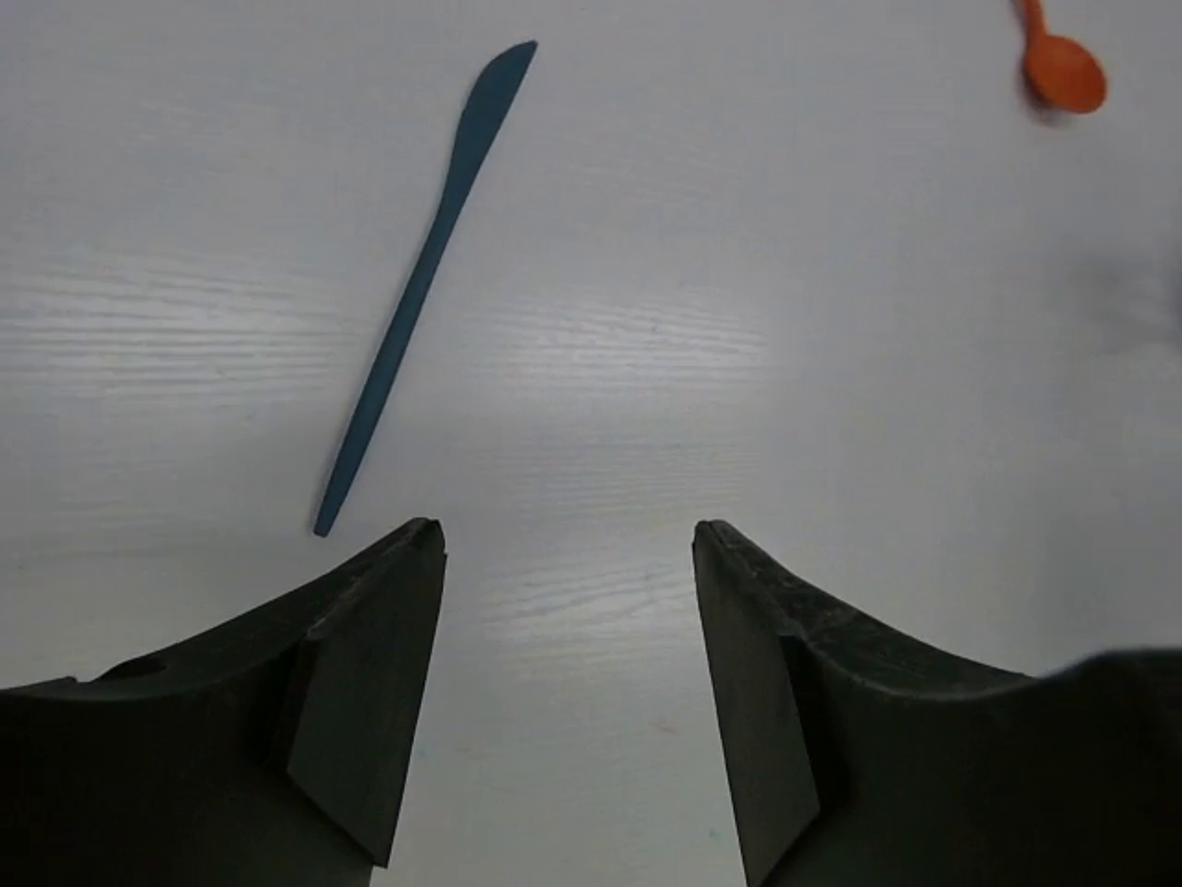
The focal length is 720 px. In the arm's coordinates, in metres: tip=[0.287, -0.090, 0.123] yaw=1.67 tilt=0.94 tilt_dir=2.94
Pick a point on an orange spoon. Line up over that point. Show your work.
Orange spoon: at (1064, 72)
Where the gripper would land: (459, 497)
Offset right in the picture ≈ 0.292 m
Offset up in the picture ≈ 0.198 m
Picture right, in the arm's axes = (cos(yaw), sin(yaw)) = (cos(1.67), sin(1.67)) = (-0.099, 0.995)
Picture up, in the arm's axes = (-sin(yaw), cos(yaw)) = (-0.995, -0.099)
Move = offset right × picture right + offset up × picture up = 0.292 × (-0.099, 0.995) + 0.198 × (-0.995, -0.099) = (-0.226, 0.271) m
Target = tip + move = (0.287, -0.090) + (-0.226, 0.271) = (0.061, 0.181) m
Length of the move = √((-0.226)² + 0.271²) = 0.353 m
Lined up to begin with (within 0.02 m)? 0.353 ≥ 0.02, so no
